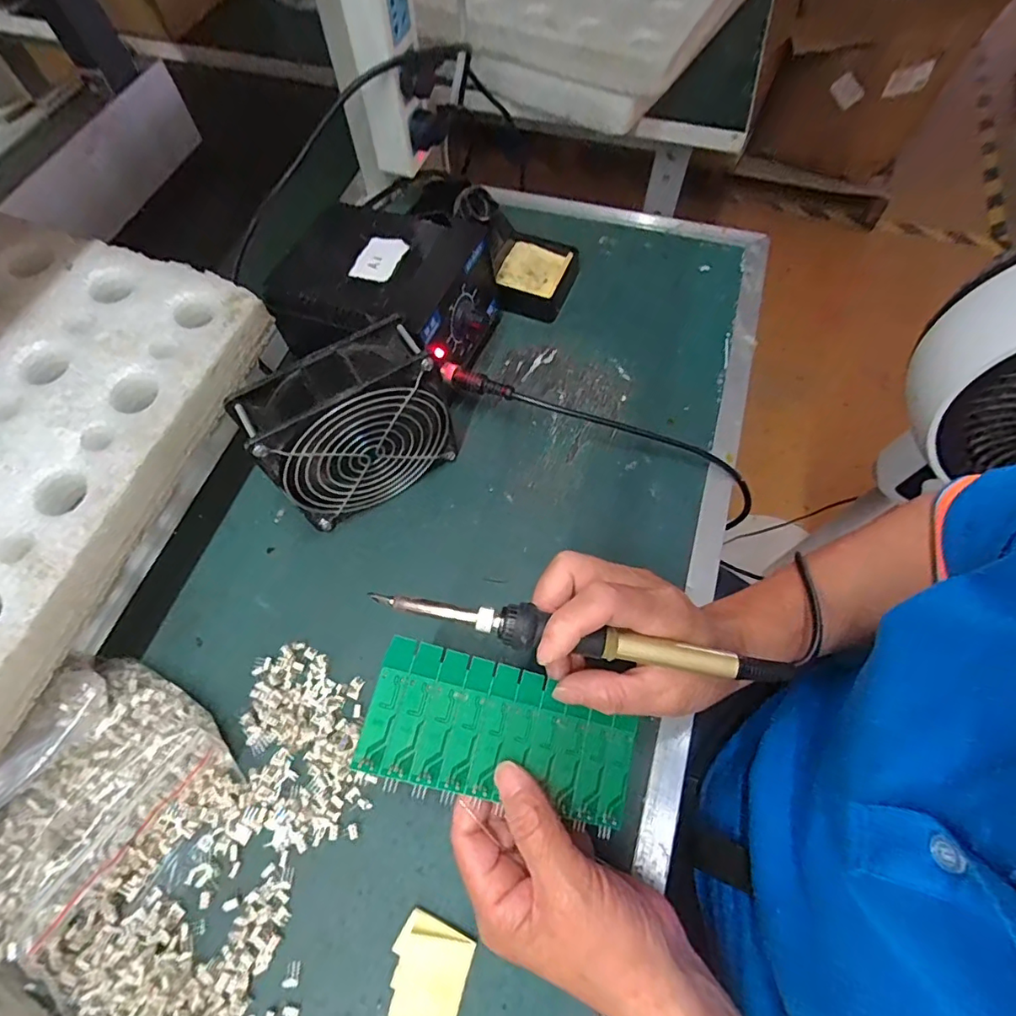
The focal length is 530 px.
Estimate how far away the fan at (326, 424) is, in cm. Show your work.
Edges: (251, 457), (434, 363)
True size ≈ 13.7 cm
Size in the image = √((434 − 251)² + (457 − 363)²) = 206 px
Depth = focal length × true size / size in the image = 530 × 13.7 / 206 = 35.2 cm
